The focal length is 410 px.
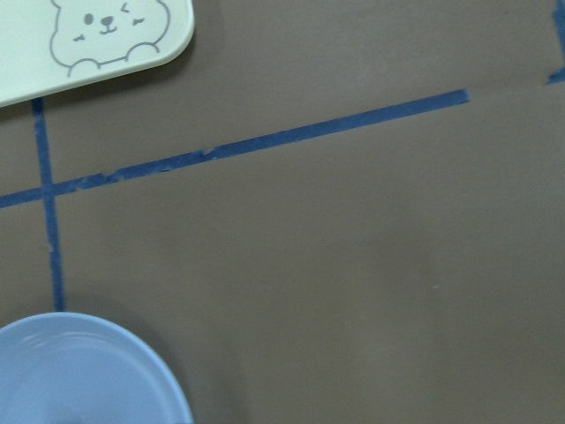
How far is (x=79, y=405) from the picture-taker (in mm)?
299

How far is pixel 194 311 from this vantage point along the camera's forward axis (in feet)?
0.98

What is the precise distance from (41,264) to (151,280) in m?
0.09

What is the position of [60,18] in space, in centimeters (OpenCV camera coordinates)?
(-18.1, -15.6, 33.0)

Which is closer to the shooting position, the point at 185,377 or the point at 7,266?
the point at 185,377

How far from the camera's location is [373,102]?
0.29 meters

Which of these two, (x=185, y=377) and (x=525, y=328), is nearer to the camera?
(x=525, y=328)

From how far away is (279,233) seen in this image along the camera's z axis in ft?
0.97

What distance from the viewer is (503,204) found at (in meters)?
0.28

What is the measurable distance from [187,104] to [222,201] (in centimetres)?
8.1

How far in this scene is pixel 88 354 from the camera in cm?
30.0

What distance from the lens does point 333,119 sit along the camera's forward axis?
0.978 feet

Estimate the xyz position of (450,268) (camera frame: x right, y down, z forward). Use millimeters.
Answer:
(114, 39, 278)

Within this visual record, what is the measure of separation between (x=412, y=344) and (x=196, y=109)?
231 millimetres

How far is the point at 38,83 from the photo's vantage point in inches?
12.87

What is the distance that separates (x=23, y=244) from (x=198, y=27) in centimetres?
21.9

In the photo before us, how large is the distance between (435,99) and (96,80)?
255mm

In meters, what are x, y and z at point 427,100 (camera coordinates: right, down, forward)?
(0.102, -0.078, 0.290)

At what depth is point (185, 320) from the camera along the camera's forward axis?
0.980ft

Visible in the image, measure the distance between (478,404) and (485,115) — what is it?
195 millimetres

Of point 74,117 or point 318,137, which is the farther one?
point 74,117
